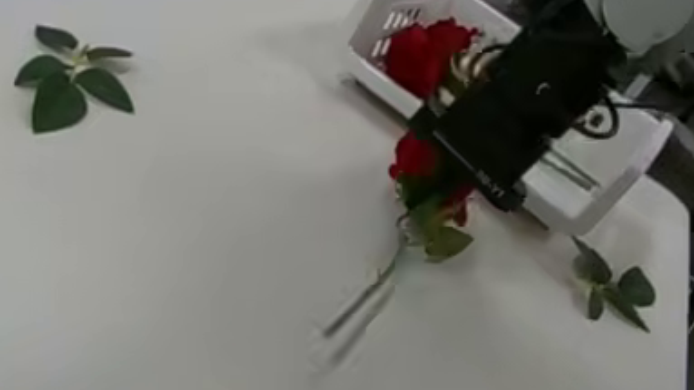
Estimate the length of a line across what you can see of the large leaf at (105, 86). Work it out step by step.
True span ~ 5.0 cm
Opposite edges: (83, 72), (133, 104)
Span in the image = sqrt((133 - 83)**2 + (104 - 72)**2) = 59 px
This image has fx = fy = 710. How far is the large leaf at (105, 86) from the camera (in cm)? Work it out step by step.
Depth = focal length * true span / span in the image = 710 * 5.0 / 59 = 60.2 cm
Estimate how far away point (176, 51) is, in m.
0.731
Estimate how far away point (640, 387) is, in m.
0.633
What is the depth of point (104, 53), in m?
0.641
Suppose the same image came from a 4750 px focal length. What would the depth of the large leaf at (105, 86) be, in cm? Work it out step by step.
Depth = focal length * true span / span in the image = 4750 * 5.0 / 59 = 402.5 cm
